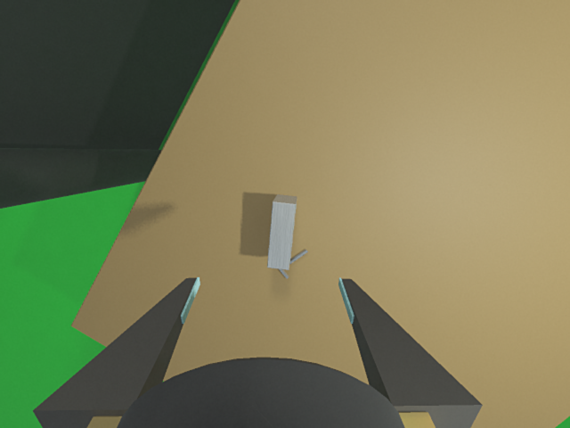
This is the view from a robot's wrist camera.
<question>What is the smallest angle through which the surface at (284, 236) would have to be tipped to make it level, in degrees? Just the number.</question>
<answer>0</answer>
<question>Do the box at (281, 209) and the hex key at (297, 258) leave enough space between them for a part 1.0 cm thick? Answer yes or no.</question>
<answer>no</answer>
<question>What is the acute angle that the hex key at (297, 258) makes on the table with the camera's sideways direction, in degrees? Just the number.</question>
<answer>38</answer>
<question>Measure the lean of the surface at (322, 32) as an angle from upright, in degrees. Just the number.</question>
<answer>90</answer>
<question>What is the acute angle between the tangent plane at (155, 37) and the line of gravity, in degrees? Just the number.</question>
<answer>0</answer>
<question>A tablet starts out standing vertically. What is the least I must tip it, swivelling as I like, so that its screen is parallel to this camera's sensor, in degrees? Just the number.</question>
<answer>76</answer>
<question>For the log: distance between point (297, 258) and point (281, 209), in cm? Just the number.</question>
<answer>8.7</answer>
